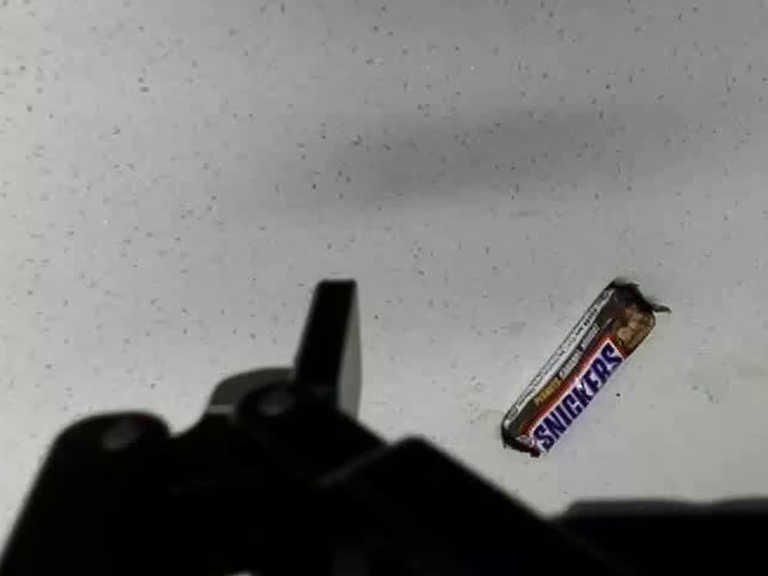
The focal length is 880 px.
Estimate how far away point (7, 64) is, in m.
0.374
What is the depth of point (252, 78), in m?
0.401
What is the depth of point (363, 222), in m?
0.447
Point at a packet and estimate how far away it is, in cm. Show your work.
Pixel: (579, 369)
Opposite edges: (512, 447), (642, 293)
Apparent size = sqrt((642 - 512)^2 + (447 - 293)^2) = 202 px
Actual size ≈ 12.0 cm
Depth = focal length * actual size / apparent size = 880 * 12.0 / 202 = 52.3 cm
